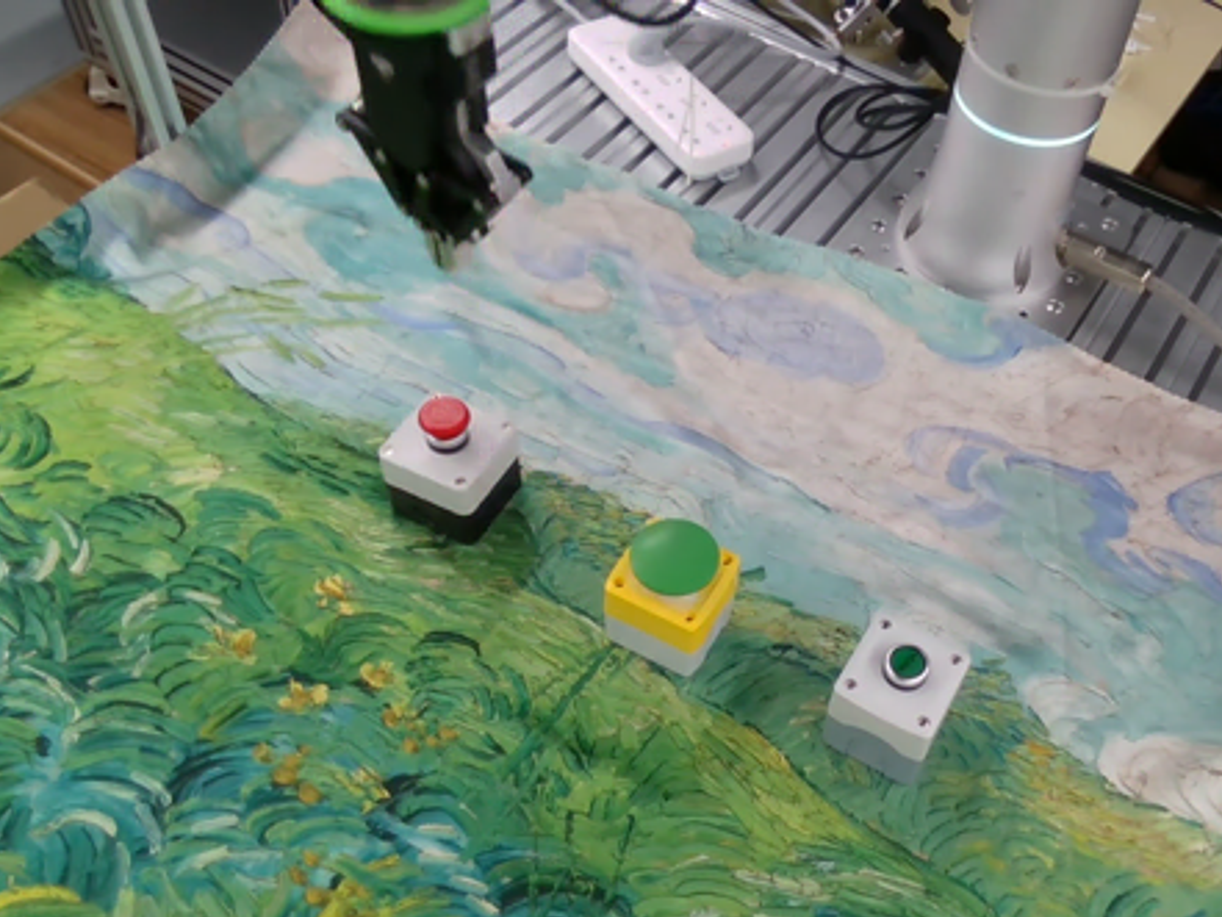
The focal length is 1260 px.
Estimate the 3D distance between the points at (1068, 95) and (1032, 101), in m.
0.028
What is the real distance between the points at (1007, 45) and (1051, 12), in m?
0.046
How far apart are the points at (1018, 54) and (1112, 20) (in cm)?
7.2
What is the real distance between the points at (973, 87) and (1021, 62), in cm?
5.7
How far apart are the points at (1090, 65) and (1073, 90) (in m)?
0.023
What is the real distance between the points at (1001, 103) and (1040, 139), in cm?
4.4
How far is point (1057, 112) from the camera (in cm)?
99.5
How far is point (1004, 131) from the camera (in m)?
1.017
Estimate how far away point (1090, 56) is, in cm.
95.9
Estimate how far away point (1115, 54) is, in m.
0.974
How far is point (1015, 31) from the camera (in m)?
0.955
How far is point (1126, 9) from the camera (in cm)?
93.8
